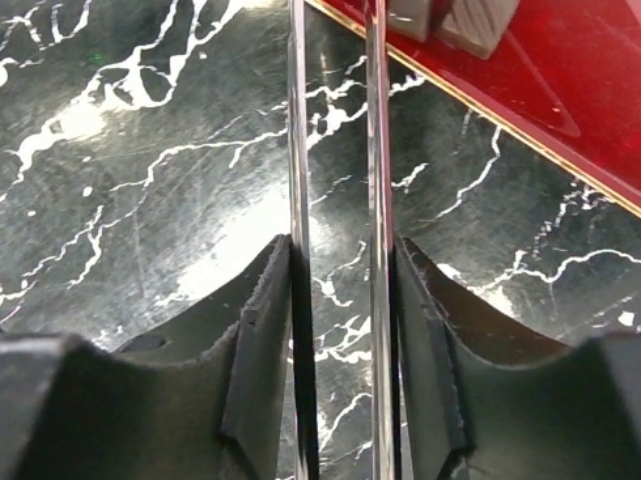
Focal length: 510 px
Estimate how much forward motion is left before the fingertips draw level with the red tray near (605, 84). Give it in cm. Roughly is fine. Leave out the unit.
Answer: 9
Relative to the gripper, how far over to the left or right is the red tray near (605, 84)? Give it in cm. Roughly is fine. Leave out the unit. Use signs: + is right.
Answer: 11
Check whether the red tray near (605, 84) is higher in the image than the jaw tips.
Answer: yes
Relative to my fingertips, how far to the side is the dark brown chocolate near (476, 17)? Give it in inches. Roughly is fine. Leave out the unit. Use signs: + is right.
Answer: 2
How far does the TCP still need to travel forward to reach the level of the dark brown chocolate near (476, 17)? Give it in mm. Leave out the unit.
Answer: 93
